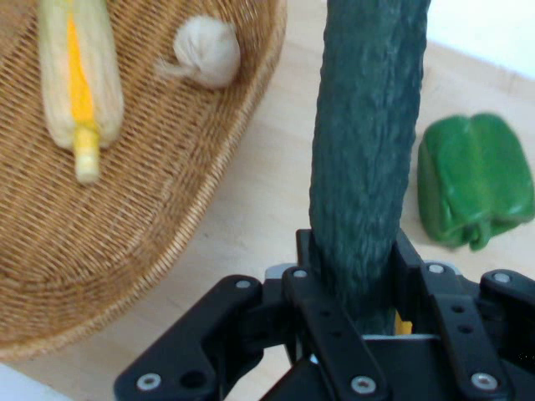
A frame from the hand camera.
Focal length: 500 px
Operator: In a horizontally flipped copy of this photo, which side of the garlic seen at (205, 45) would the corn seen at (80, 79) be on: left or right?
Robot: right
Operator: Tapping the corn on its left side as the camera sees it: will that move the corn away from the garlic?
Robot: no
